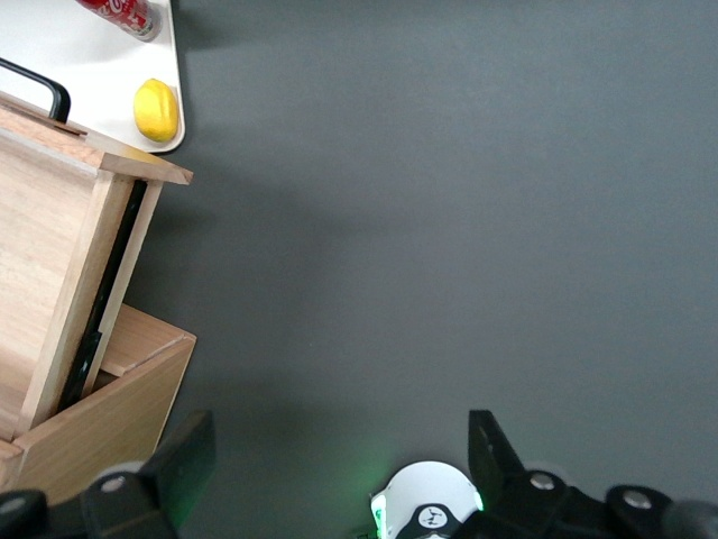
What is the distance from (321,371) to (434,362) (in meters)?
0.176

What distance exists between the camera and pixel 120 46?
1.989ft

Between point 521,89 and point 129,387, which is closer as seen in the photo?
point 129,387

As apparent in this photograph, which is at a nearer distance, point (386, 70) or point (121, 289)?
point (121, 289)

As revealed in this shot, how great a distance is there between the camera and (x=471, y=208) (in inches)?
24.61

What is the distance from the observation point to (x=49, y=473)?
42.1 centimetres

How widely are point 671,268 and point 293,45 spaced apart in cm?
63.1

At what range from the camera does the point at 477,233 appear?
2.069 feet

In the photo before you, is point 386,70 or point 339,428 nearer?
point 386,70

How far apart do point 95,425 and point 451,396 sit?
47.8cm

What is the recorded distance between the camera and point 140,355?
0.569 m

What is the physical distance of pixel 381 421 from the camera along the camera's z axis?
686mm

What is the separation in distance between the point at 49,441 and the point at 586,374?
26.95 inches

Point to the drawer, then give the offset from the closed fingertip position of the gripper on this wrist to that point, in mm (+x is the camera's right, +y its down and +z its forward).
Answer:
(56,247), offset (-313, -77, 295)

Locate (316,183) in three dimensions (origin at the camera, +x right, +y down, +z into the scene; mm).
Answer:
(-68, -126, 629)

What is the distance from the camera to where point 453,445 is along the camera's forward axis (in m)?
0.687

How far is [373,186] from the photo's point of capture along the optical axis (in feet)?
2.055

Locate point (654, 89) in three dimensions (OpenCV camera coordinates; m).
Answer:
(0.399, -0.248, 0.588)
